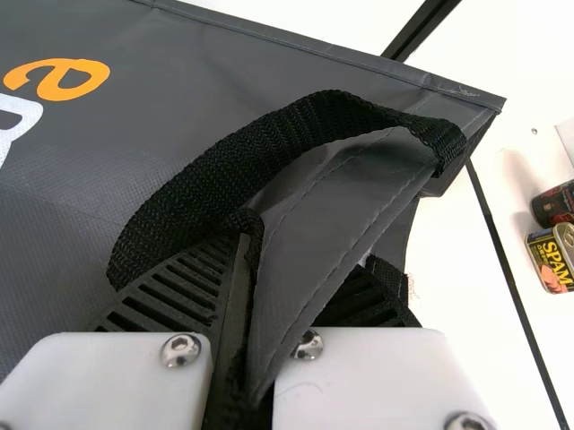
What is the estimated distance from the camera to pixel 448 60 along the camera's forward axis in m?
0.452

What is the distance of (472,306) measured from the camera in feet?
1.439

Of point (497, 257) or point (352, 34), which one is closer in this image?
point (352, 34)

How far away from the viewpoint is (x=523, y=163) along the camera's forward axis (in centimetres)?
59.4

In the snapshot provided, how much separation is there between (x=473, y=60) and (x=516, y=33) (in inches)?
2.03

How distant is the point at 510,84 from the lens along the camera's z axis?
1.727 feet

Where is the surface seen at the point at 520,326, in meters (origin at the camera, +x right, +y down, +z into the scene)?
(0.310, 0.156, 0.460)

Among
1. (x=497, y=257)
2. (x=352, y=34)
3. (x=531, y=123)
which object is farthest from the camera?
(x=531, y=123)

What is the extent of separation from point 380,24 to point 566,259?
0.394 meters

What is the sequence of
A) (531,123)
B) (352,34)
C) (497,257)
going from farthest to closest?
(531,123) > (497,257) > (352,34)

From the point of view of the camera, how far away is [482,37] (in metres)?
0.424

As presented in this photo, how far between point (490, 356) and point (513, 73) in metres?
0.395

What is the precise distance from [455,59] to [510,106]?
205 mm

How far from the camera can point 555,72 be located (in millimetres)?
515

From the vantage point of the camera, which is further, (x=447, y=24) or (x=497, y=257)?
(x=497, y=257)

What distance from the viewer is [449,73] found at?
47.8 cm

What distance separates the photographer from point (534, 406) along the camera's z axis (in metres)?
0.422

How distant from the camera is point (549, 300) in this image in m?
0.498

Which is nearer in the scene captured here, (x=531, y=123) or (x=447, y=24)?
(x=447, y=24)

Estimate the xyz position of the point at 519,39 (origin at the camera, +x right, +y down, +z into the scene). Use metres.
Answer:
(0.296, -0.216, 0.441)

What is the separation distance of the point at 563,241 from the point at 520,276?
72 mm

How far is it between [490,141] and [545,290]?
0.245 metres

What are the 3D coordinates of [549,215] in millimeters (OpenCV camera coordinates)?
(403, 9, 532)
